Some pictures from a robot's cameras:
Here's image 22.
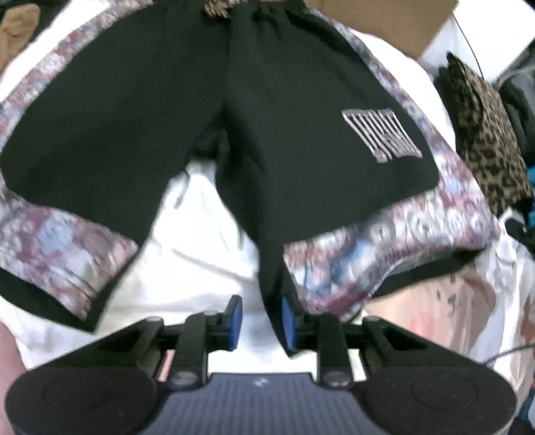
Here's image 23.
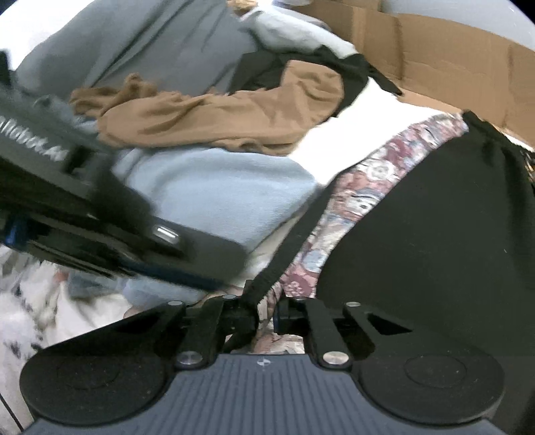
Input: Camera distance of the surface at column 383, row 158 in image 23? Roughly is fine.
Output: 0.29 m.
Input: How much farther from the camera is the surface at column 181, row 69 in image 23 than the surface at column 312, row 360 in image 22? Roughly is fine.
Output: 0.24 m.
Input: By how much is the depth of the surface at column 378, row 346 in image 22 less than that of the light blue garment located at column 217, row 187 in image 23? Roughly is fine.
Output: 0.19 m.
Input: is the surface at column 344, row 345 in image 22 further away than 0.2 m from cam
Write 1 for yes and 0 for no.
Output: 0
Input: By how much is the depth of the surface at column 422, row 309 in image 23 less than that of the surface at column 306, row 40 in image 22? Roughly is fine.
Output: 0.16 m.
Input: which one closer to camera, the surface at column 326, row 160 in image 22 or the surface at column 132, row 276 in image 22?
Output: The surface at column 132, row 276 in image 22.
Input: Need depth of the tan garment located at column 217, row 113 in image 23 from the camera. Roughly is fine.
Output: 0.29 m.
